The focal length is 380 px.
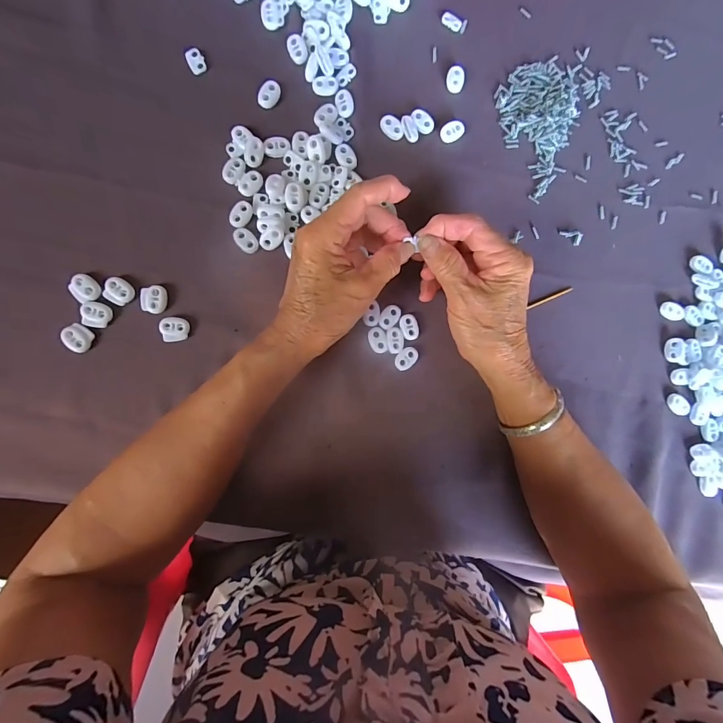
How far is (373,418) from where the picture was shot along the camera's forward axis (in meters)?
0.330

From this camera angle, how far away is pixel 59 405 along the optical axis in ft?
0.973

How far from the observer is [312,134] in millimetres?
320

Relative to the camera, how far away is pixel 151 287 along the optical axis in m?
0.304

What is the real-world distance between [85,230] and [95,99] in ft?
0.343

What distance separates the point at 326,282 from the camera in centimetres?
25.5

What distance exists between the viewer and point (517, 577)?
41.9 cm

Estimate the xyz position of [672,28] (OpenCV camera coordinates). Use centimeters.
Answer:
(31.1, -33.3, 37.9)

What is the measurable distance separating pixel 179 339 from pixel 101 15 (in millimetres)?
269

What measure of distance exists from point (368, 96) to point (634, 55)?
275mm

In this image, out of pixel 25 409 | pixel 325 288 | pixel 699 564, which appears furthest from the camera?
pixel 699 564

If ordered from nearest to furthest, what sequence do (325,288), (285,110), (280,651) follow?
(280,651) < (325,288) < (285,110)

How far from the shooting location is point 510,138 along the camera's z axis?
13.82 inches

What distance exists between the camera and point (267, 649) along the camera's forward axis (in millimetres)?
203

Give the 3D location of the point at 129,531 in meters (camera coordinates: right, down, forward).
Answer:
(-0.150, 0.110, 0.244)

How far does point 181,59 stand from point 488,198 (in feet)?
0.942

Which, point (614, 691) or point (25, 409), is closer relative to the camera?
point (614, 691)

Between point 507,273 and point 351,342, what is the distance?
13.2 centimetres

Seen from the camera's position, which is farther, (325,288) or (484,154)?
(484,154)

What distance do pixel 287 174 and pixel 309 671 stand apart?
34.4 cm

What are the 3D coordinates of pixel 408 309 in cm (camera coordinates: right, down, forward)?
(4.1, -4.5, 32.9)

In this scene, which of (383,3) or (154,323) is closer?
(154,323)

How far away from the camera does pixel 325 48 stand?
0.323 m
